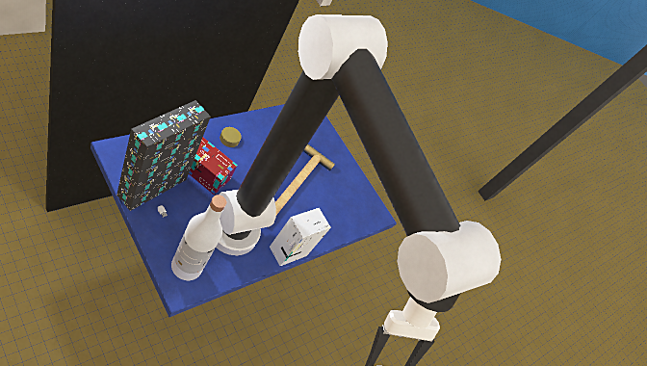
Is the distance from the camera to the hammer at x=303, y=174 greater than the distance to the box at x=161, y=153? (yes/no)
Yes
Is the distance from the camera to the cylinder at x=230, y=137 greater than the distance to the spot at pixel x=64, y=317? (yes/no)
No
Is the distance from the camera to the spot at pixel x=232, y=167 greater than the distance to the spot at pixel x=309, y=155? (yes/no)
No
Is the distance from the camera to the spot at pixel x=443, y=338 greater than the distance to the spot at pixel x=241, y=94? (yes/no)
Yes
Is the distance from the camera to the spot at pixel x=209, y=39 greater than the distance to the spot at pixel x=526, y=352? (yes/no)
No
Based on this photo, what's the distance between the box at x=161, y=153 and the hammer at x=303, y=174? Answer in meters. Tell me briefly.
My estimate is 0.5 m.
